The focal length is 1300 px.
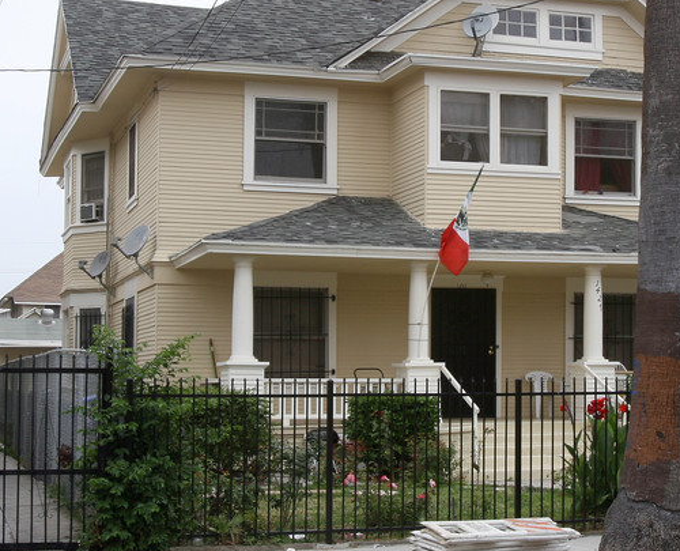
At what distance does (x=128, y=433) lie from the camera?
1178cm

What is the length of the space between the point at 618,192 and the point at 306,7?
6.57 metres

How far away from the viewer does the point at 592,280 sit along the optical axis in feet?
68.4

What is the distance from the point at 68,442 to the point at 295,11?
30.0 feet

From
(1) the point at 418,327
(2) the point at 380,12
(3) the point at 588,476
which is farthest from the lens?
(2) the point at 380,12

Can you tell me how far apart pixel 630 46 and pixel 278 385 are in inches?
355

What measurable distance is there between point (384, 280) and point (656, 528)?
12021 mm

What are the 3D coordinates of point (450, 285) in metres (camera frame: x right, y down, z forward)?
(1.90, 0.16, 22.20)

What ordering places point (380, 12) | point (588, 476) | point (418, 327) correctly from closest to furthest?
1. point (588, 476)
2. point (418, 327)
3. point (380, 12)

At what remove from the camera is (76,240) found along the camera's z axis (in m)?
26.3

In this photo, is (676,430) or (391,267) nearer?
(676,430)

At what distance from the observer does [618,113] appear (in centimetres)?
2282

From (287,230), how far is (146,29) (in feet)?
23.6

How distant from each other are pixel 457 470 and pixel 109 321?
11.3 metres

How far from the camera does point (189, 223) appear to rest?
21.2 m

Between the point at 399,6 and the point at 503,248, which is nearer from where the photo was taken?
the point at 503,248

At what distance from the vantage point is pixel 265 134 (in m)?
21.7

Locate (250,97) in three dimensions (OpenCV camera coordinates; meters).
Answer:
(-1.47, -2.95, 21.49)

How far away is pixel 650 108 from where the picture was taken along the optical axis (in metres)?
10.8

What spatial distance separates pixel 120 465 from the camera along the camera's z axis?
11.6m

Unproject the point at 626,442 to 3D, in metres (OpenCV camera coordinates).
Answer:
(2.63, 1.54, 11.88)

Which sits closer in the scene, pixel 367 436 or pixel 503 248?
pixel 367 436

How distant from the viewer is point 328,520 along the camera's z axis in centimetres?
1235
